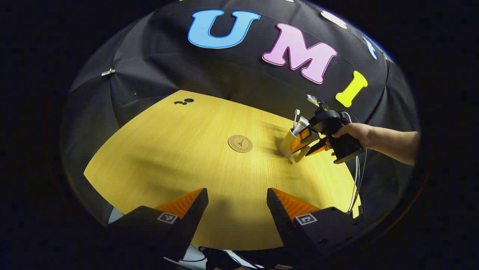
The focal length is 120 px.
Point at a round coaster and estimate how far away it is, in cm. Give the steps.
Pixel: (240, 143)
Opposite edges: (229, 138), (251, 149)
Size in pixels = sqrt((251 - 229)**2 + (149 - 138)**2) = 25 px
Real size ~ 8.6 cm
Distance = focal length * real size / size in pixels = 120 * 8.6 / 25 = 41.3 cm
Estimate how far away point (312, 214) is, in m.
0.067
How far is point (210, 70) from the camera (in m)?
0.517
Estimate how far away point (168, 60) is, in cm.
42.7
